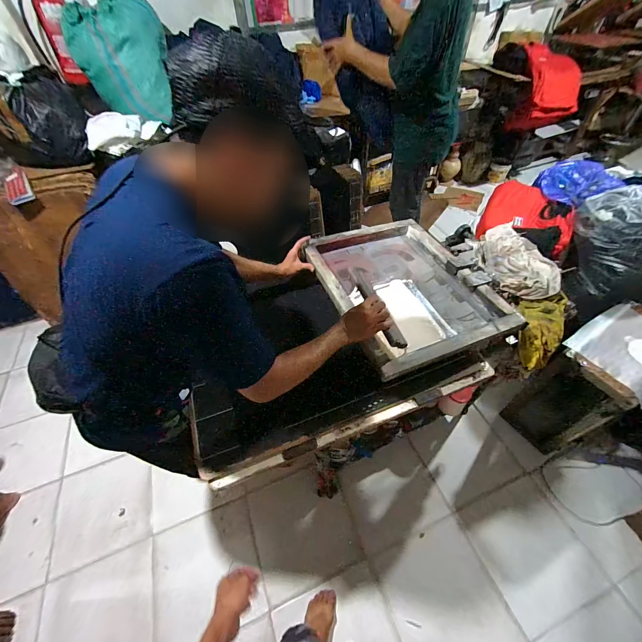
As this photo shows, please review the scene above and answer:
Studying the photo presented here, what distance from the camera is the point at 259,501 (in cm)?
127.0

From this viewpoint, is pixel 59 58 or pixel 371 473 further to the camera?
pixel 59 58

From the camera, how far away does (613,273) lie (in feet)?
4.070

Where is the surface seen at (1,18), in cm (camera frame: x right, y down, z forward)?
(-173.7, -164.7, 159.0)

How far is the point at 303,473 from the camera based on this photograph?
129.2cm

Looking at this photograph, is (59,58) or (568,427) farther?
(59,58)

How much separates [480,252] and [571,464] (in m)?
1.133

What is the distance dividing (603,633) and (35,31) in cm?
377.2

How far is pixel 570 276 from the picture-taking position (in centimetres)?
140.5

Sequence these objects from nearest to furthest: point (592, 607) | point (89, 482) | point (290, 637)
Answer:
point (290, 637) → point (592, 607) → point (89, 482)

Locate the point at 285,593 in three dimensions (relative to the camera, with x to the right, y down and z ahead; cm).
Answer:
(-13.4, 103.8, 111.1)

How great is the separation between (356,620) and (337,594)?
0.317 ft

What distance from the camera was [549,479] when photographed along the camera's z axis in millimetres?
1317

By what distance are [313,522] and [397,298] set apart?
993 millimetres

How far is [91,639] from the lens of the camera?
42.77 inches

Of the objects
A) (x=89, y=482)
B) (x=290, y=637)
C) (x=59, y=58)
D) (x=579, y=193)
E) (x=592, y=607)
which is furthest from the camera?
(x=59, y=58)

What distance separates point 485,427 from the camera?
55.78 inches

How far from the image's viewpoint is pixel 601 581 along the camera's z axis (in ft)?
3.450

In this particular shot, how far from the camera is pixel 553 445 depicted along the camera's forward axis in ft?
4.152

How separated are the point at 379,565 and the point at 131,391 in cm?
114.8

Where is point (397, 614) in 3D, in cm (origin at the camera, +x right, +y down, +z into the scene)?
(27.8, 106.8, 106.4)

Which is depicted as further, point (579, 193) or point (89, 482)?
point (579, 193)

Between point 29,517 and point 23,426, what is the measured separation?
55.7cm
